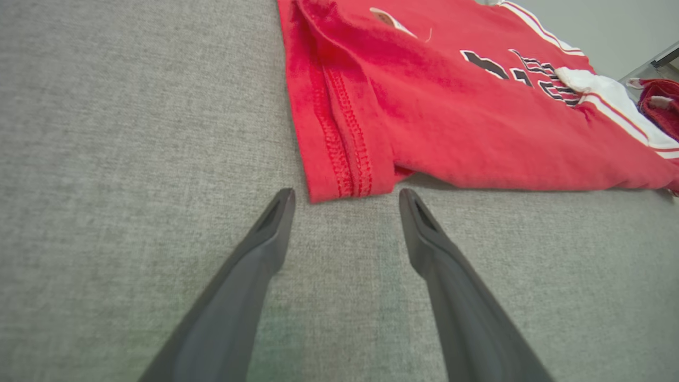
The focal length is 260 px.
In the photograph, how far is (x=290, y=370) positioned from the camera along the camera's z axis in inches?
3.35

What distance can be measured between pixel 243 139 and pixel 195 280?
0.056 m

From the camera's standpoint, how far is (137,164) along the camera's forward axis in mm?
91

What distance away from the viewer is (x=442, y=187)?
0.446 ft

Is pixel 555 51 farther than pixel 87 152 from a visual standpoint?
Yes

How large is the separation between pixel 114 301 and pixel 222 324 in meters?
0.045

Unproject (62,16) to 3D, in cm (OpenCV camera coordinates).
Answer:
(-12.0, -7.2, 10.3)

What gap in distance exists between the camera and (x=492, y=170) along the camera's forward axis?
0.449 ft

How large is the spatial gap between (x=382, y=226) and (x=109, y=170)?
0.348 feet

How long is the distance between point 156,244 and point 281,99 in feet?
0.260

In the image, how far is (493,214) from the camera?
141 mm

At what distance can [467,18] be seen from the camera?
239mm

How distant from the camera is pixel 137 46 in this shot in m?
0.108

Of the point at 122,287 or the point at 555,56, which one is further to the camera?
the point at 555,56

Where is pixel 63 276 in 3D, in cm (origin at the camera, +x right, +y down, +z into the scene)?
(-8.3, 2.8, 7.3)

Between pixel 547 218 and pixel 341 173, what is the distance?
0.139 metres

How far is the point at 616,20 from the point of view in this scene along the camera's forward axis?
63.5cm

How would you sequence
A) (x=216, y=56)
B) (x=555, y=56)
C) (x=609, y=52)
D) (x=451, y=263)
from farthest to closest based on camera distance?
(x=609, y=52)
(x=555, y=56)
(x=216, y=56)
(x=451, y=263)

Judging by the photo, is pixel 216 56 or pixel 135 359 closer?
pixel 135 359

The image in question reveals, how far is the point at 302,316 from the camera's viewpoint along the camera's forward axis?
92 mm

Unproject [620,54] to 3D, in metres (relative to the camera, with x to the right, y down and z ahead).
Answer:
(0.853, -0.388, 0.734)

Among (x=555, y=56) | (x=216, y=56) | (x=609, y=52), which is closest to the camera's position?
(x=216, y=56)
